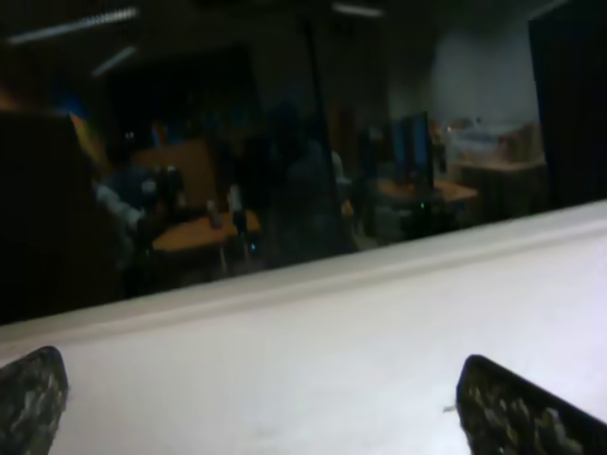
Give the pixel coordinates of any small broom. I'd need a view that shows the small broom, and this one doesn't.
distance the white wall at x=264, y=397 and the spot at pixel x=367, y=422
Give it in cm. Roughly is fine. 15 cm
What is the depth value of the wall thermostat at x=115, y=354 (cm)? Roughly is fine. The camera can't see the wall thermostat from here.
